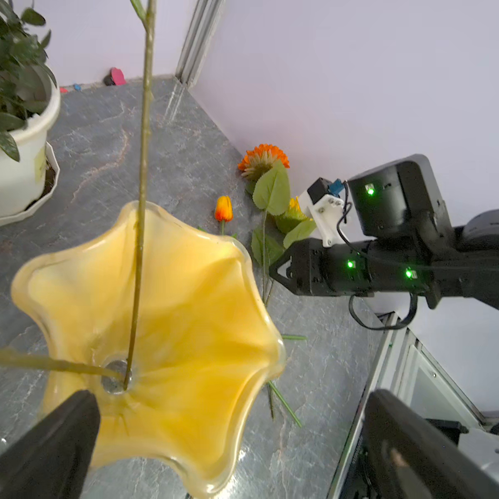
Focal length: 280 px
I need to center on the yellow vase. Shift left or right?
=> left
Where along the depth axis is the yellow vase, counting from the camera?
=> approximately 16.5 cm
